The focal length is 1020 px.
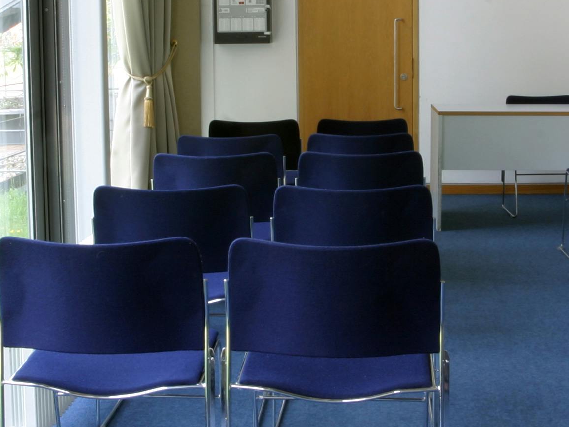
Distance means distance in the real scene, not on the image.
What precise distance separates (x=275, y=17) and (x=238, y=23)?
298 mm

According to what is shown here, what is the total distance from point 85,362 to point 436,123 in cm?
427

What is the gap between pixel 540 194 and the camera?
7958mm

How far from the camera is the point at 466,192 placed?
805cm

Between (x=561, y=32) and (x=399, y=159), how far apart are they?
425cm

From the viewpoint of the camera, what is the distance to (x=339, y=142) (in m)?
4.89

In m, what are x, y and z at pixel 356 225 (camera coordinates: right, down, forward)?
(0.23, 0.04, 3.18)

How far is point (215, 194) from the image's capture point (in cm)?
318

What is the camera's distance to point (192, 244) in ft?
7.64

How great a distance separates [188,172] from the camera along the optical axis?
387cm

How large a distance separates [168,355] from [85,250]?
1.57 ft

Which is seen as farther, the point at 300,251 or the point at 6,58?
the point at 6,58

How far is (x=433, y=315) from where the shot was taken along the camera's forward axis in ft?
7.61

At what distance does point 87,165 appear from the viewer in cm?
473

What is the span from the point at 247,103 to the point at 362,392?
5830mm

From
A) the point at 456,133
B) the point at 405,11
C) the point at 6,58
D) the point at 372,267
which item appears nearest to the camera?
the point at 372,267

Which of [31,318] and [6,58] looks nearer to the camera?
[31,318]

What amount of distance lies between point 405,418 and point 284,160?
2.30 m

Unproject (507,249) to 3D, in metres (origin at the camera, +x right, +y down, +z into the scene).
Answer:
(1.31, 0.21, 5.95)

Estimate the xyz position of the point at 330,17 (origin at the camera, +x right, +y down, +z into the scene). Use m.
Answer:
(0.36, -1.52, 7.86)

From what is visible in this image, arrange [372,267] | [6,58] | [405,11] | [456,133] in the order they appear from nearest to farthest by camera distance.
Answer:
[372,267] → [6,58] → [456,133] → [405,11]

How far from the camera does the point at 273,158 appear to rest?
13.2 feet
